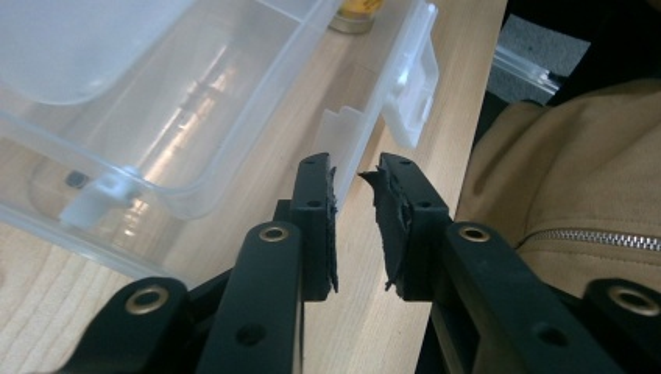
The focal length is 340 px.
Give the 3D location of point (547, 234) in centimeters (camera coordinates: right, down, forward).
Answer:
(14.6, 3.2, 22.5)

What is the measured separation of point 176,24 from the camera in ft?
0.90

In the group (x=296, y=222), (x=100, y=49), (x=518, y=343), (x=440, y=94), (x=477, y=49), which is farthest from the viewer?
(x=477, y=49)

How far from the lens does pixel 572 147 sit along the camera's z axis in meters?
0.27

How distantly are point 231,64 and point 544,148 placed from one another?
0.28 m

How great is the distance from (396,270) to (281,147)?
0.600 ft

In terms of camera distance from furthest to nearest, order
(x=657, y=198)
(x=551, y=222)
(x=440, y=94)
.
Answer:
(x=440, y=94), (x=551, y=222), (x=657, y=198)

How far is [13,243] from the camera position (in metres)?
0.20

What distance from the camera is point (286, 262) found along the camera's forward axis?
2.51 inches

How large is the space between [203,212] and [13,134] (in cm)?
13.2

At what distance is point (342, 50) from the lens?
11.64 inches

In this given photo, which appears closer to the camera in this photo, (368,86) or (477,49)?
(368,86)

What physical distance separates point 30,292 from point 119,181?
0.08 m

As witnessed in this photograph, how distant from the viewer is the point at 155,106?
0.807ft

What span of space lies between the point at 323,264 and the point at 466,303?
0.106 feet

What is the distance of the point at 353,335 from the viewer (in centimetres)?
21.7

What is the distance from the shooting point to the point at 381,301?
22.8cm

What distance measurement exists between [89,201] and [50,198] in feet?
0.08

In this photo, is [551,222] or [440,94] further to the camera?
[440,94]

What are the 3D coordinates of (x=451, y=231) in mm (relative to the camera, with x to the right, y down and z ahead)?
(26, 10, 73)

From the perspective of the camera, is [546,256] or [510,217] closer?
[546,256]

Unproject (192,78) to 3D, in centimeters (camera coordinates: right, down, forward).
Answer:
(-10.6, -8.3, 25.9)

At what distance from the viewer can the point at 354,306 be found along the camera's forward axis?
0.22 metres
